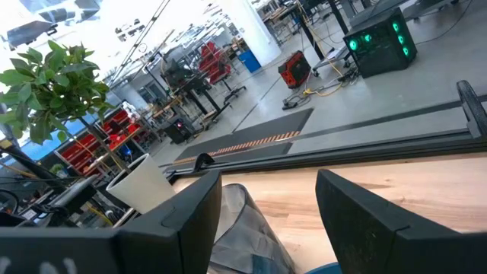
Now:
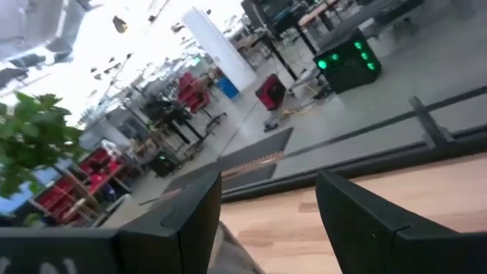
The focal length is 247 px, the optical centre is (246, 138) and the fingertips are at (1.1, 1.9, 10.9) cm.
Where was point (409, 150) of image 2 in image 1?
[447, 137]
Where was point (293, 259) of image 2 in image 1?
[307, 231]
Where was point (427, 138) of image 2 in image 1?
[472, 127]
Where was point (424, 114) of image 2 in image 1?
[475, 101]
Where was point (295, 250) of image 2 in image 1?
[310, 224]
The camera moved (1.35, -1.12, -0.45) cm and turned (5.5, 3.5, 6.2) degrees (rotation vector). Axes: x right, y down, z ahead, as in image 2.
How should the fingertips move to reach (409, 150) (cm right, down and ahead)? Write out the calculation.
Match in image 1: (447, 137)
Lens distortion: small
Corrected for the turn = (447, 137) rotated by (-5.5, -3.5, -6.2) degrees = (423, 140)
Disparity in x = 423 - 409 = 14 px
Pixels from centre = 423 - 246 = 177 px
Depth = (focal length * move right - pixels from centre * move ahead) / disparity = (247 * 1.35 - 177 * (-0.45)) / 14 = (333.45 - (-79.65)) / 14 = 413.1 / 14 = 29.5 cm
Right of the camera ~ 19.7 cm
Down from the camera ~ 1.4 cm
Offset = (right, down, depth) - fingertips = (19.7, 1.4, 29.5) - (1.1, 1.9, 10.9) = (18.6, -0.5, 18.6) cm
Would the fingertips close on that exact spot? no
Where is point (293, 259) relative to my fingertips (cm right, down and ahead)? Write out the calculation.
Match in image 1: (307, 231)
Lens distortion: small
Corrected for the turn = (307, 231) rotated by (-5.5, -3.5, -6.2) degrees = (305, 251)
Disparity in x = 305 - 293 = 12 px
Pixels from centre = 305 - 246 = 59 px
Depth = (focal length * move right - pixels from centre * move ahead) / disparity = (247 * 1.35 - 59 * (-0.45)) / 12 = (333.45 - (-26.55)) / 12 = 360 / 12 = 30.0 cm
Right of the camera = (x - centre x) * depth / focal length = (293 - 246) * 30.0 / 247 = 5.7 cm
Down from the camera = (y - centre y) * depth / focal length = (259 - 138) * 30.0 / 247 = 14.7 cm
Offset = (right, down, depth) - fingertips = (5.7, 14.7, 30.0) - (1.1, 1.9, 10.9) = (4.6, 12.8, 19.1) cm
Would the fingertips close on that exact spot? no
